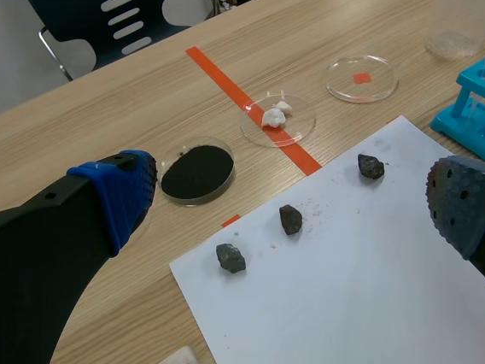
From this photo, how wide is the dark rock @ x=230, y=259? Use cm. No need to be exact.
2cm
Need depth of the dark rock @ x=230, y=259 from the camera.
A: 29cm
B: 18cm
A
